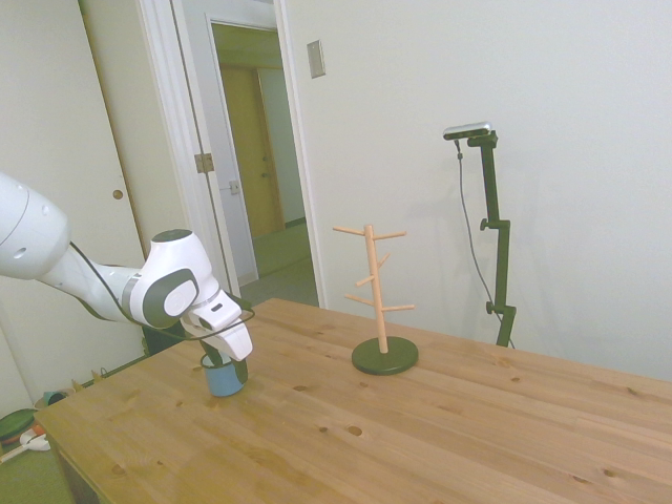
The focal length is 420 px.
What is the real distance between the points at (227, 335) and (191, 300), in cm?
9.6
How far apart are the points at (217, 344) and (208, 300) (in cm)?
10.3
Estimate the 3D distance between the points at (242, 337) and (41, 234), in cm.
37.6
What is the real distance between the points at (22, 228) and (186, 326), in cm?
45.1
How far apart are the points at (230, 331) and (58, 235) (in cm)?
33.4
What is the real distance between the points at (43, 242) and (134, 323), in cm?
22.7
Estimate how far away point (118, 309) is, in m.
0.667
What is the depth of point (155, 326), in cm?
66.2
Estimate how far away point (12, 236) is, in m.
0.458
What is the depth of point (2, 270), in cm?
47.8
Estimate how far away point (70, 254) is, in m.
0.637
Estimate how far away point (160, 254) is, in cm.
68.8
